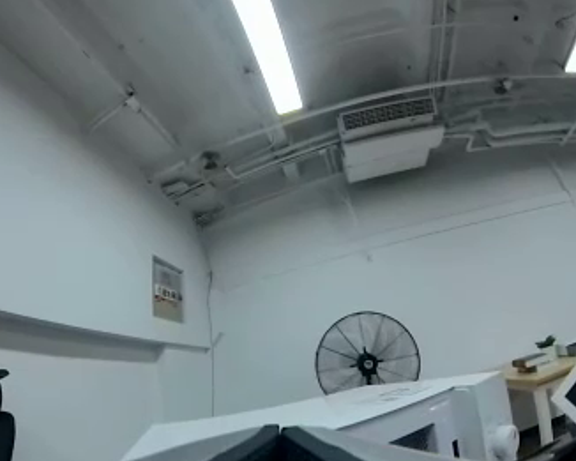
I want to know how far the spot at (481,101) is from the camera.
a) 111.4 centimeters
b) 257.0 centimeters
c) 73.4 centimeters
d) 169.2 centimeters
b
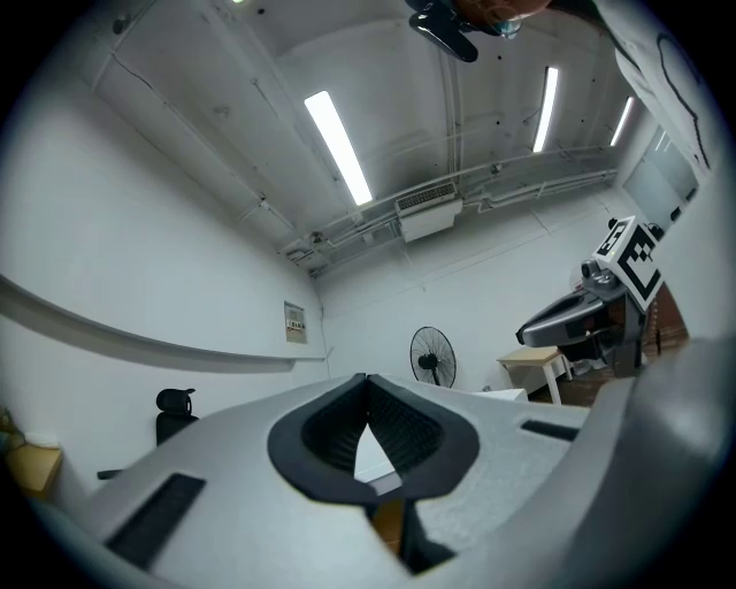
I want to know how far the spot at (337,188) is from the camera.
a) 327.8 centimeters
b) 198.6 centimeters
b
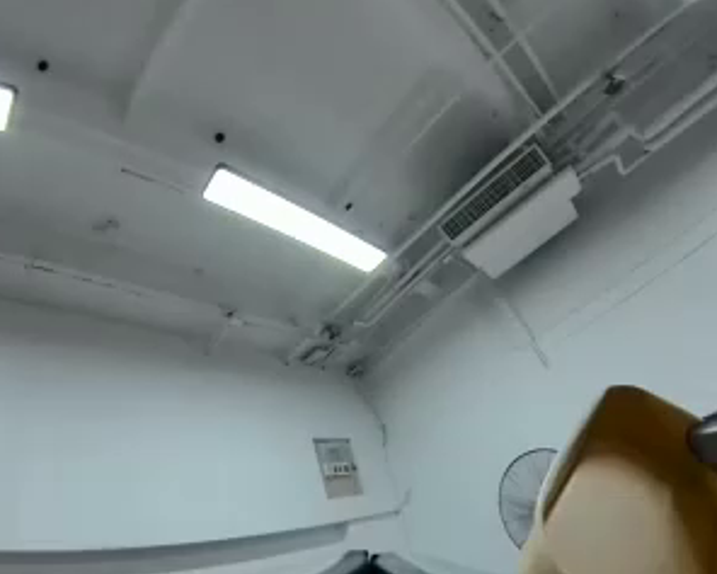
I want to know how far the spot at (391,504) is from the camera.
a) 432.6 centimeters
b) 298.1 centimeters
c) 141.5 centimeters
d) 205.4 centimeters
b
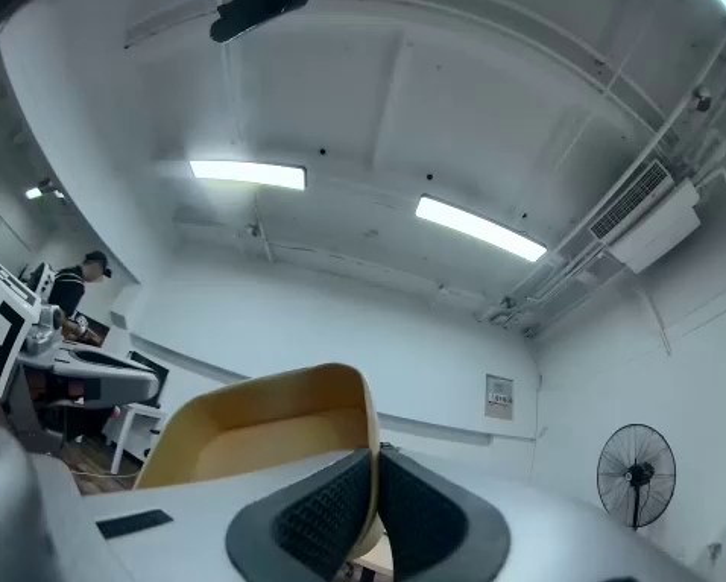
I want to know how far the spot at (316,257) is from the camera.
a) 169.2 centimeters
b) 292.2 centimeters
b
